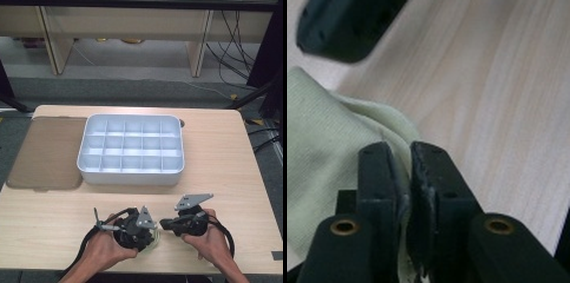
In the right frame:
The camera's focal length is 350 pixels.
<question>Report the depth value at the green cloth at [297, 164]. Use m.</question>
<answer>0.094m.</answer>
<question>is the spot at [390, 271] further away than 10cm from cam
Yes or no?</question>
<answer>No.</answer>
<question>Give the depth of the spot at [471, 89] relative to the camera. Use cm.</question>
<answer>16.5cm.</answer>
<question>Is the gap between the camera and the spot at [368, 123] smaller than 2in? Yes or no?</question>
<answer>No.</answer>
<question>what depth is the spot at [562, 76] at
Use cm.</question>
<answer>17.7cm.</answer>
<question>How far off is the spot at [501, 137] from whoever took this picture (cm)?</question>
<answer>16.1cm.</answer>
